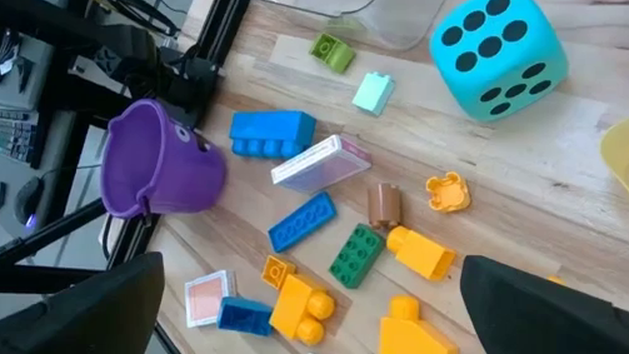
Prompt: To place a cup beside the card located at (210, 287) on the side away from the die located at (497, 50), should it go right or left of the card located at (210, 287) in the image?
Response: left

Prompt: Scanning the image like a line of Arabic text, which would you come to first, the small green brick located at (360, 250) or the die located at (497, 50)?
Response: the die

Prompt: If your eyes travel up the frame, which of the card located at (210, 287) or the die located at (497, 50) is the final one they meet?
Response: the die

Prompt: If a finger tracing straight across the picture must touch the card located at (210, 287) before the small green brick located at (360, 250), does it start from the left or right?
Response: left

